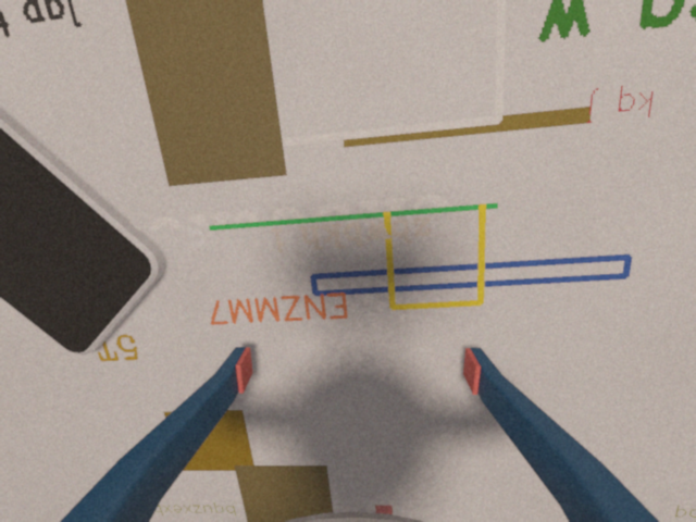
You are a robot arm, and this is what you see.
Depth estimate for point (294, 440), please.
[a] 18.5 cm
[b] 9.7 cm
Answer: [a] 18.5 cm
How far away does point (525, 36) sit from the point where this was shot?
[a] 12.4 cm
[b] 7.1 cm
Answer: [a] 12.4 cm
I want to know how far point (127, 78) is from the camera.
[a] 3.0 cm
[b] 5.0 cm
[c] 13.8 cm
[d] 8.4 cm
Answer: [c] 13.8 cm
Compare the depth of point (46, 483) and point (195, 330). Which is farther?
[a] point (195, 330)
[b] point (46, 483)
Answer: [b] point (46, 483)
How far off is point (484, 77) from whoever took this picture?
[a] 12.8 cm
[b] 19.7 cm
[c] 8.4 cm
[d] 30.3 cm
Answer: [a] 12.8 cm
